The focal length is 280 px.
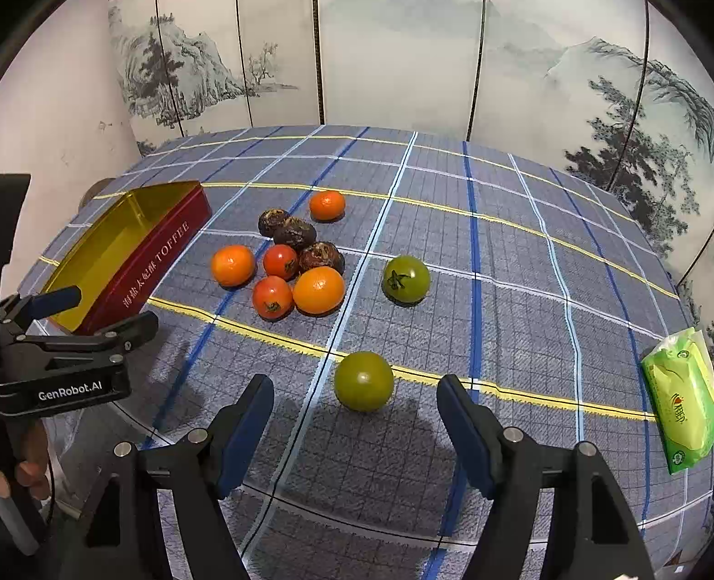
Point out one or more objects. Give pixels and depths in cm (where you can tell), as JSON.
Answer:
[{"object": "painted screen", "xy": [403, 64]}, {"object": "green packet", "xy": [682, 402]}, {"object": "green tomato", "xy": [364, 381], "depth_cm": 15.1}]

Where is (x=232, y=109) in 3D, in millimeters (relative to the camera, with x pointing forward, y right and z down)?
(1045, -588, -874)

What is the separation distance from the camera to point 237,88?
961 mm

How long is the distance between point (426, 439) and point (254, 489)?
113mm

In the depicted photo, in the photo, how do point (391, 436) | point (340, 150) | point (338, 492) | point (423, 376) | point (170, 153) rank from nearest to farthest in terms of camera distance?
point (338, 492)
point (391, 436)
point (423, 376)
point (340, 150)
point (170, 153)

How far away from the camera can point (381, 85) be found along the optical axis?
0.712 metres

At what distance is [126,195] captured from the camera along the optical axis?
309mm

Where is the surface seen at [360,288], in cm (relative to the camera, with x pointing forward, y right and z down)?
(23.5, 0.3, -0.1)

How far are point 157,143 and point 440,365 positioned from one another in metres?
1.934

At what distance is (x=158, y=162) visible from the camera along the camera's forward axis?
0.526 meters

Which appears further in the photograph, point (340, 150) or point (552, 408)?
point (340, 150)

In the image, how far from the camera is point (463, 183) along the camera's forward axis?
36.9cm

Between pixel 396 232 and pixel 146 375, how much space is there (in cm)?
27.5

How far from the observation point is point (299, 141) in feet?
1.612

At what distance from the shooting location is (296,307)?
0.223 metres

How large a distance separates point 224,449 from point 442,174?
1.391 feet

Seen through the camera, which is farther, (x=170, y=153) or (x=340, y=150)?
(x=170, y=153)

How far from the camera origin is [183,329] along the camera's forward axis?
0.208 metres
